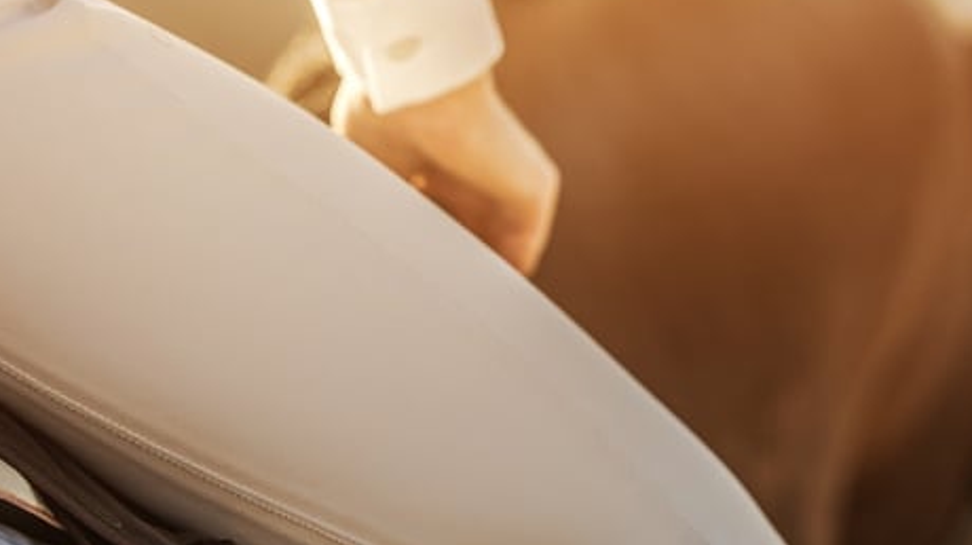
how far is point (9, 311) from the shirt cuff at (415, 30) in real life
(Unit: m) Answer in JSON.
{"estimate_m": 0.23}
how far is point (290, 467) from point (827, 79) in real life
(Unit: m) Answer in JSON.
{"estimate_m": 0.60}
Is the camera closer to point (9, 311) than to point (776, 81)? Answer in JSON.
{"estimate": true}
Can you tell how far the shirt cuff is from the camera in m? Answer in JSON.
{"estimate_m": 1.32}
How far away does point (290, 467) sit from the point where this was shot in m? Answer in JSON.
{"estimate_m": 1.25}
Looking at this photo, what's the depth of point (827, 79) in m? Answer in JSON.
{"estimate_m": 1.75}
